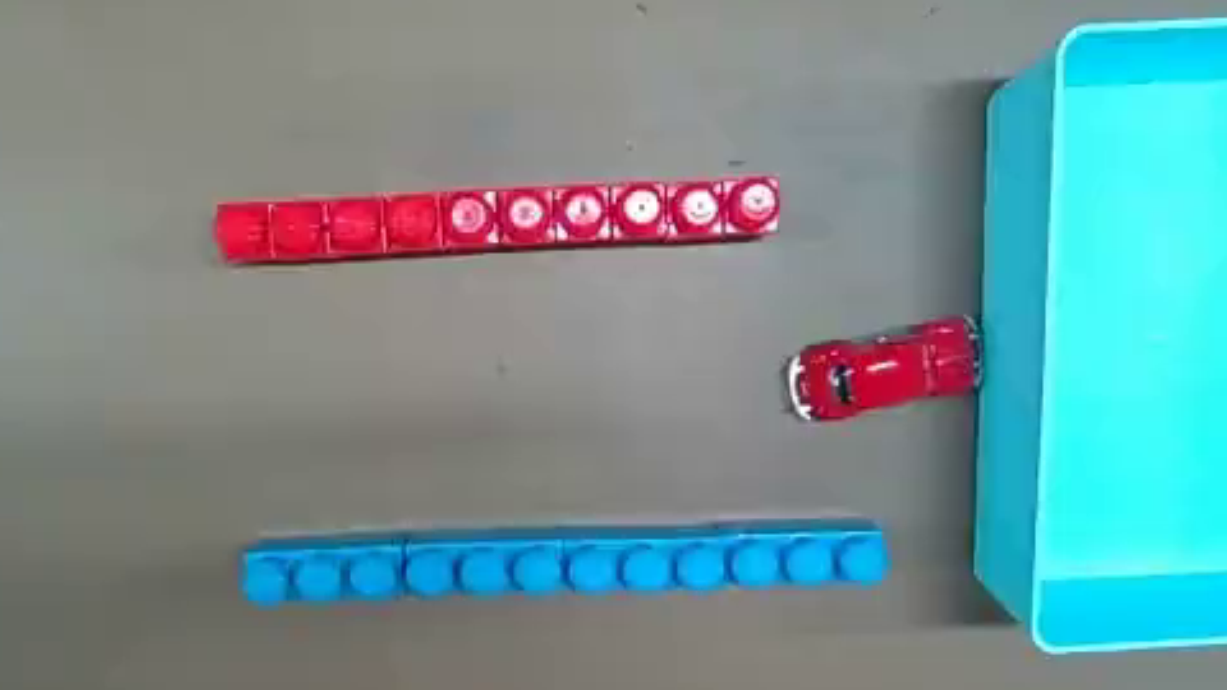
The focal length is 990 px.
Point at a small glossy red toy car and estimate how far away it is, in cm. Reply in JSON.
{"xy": [852, 376], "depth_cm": 56.9}
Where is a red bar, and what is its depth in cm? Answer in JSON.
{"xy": [637, 210], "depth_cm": 53.4}
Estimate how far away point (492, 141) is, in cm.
57.3
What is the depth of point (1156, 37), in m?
0.487
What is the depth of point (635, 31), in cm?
56.2
